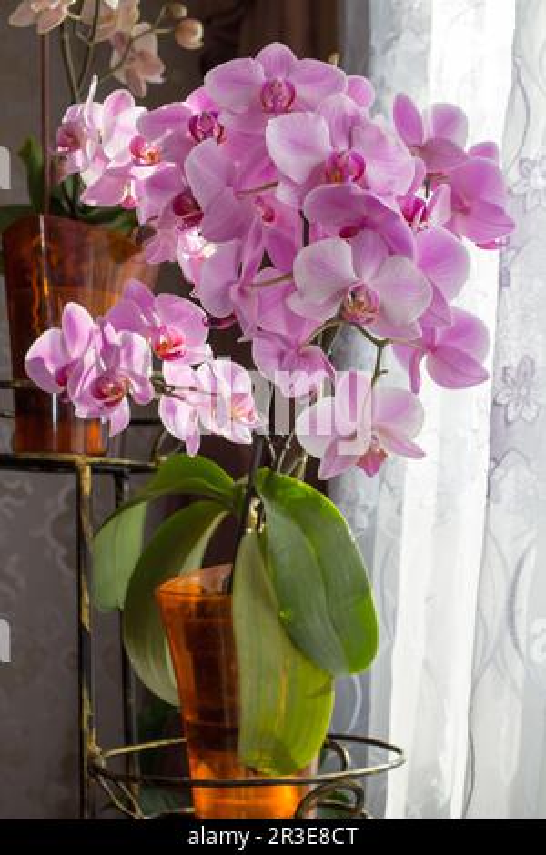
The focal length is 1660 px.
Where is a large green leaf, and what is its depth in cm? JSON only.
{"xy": [273, 677], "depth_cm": 120.9}
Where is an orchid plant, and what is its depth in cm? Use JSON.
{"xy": [290, 288], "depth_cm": 108.7}
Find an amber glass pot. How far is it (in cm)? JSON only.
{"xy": [213, 697], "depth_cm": 123.2}
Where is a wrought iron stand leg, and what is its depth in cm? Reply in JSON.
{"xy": [84, 639], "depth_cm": 144.3}
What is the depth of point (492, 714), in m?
1.486
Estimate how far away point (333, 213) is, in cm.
102.9
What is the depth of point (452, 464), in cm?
162.9
